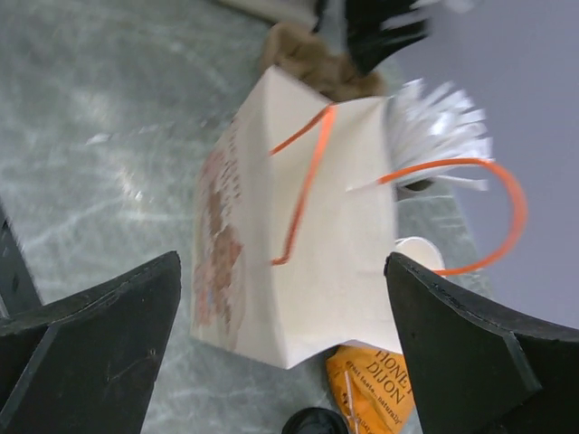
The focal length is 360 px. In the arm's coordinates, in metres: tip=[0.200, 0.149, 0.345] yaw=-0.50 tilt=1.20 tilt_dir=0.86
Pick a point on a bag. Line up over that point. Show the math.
Bag: pixel (268, 294)
Spot straight below the gripper: (170, 294)
Gap right in the image ≈ 0.030 m
Gap up in the image ≈ -0.010 m
Image right, in the arm's axes = (cos(yaw), sin(yaw)) = (cos(-0.50), sin(-0.50)) = (0.878, -0.479)
Image up, in the arm's axes = (-sin(yaw), cos(yaw)) = (0.479, 0.878)
Move = gap right × image right + gap up × image up = 0.030 × (0.878, -0.479) + (-0.010) × (0.479, 0.878) = (0.022, -0.023) m
Goal = tip + move = (0.200, 0.149) + (0.022, -0.023) = (0.222, 0.126) m
Distance to move = √(0.022² + (-0.023)²) = 0.032 m
Already lined up (within 0.02 m)? 0.032 ≥ 0.02, so no
